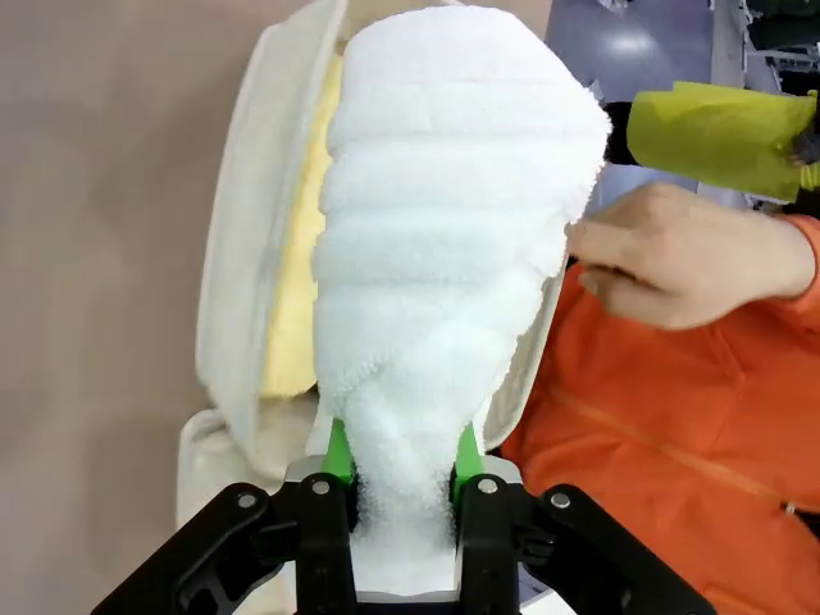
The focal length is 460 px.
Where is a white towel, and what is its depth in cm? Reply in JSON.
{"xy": [468, 140], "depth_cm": 10.5}
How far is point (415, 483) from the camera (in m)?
0.114
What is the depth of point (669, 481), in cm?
45.9
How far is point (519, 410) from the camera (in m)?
0.356
